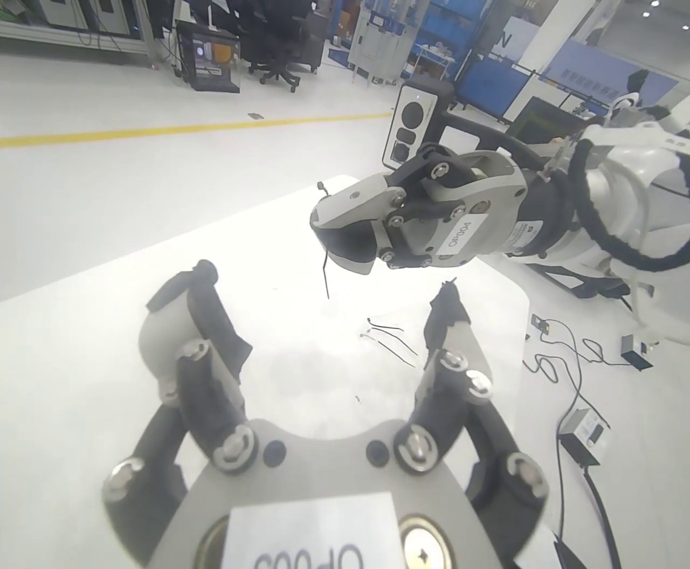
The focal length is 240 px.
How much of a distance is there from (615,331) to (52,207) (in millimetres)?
3516

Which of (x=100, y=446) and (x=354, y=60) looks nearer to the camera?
(x=100, y=446)

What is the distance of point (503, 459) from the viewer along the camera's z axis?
7.0 centimetres

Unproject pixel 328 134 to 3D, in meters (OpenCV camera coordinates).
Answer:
(-0.035, -1.571, 2.558)

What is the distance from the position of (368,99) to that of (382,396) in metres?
4.728

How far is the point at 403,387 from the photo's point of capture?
35.7 cm

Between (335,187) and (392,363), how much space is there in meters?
0.478

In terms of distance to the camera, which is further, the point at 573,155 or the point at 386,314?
the point at 386,314

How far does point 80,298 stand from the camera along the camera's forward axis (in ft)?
1.024

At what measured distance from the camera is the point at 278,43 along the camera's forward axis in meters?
2.865

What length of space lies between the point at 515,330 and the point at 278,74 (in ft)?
12.901

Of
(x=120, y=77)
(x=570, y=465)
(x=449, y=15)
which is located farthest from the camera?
(x=449, y=15)

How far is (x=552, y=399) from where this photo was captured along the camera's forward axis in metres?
1.233

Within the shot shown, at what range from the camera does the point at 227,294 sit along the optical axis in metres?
0.373

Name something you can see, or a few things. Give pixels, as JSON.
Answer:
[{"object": "thin black zip tie", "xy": [324, 270]}]

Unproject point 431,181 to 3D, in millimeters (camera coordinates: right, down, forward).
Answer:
(55, -55, 132)

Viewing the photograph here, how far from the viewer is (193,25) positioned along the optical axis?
2.044 meters

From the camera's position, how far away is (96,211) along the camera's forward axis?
3.825 ft
